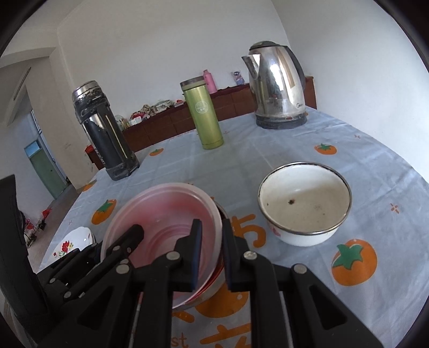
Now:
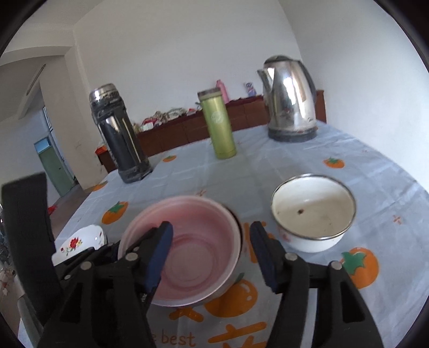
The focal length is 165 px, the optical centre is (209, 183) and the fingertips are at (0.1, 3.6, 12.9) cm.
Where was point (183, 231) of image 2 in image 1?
[167, 224]
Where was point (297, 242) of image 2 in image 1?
[288, 236]
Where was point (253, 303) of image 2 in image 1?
[244, 301]
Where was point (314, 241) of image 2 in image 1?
[306, 235]
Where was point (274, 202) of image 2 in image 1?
[262, 193]
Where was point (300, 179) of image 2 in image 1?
[290, 167]
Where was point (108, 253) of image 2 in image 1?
[91, 254]
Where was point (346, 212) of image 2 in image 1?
[340, 201]
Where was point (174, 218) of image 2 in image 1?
[156, 210]
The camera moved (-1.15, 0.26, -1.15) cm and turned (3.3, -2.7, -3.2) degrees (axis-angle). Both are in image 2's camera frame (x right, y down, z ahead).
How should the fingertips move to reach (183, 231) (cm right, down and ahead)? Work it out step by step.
In image 1: (167, 224)
Lens distortion: too large to triangulate
Depth by eye: about 18.8 cm
Right of the camera: about -3.1 cm
Down from the camera: about 5.8 cm
From the fingertips = (right, down, depth) - fingertips = (-3.1, 5.8, 18.8) - (0.1, 3.6, 12.9) = (-3.2, 2.2, 5.9) cm
Is that point where the fingertips would close? no
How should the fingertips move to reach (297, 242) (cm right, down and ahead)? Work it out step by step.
In image 1: (288, 236)
Lens distortion: too large to triangulate
Depth by eye: about 14.0 cm
Right of the camera: about 8.8 cm
Down from the camera: about 5.9 cm
From the fingertips = (right, down, depth) - fingertips = (8.8, 5.9, 14.0) - (0.1, 3.6, 12.9) = (8.7, 2.3, 1.1) cm
Is that point where the fingertips would close? no
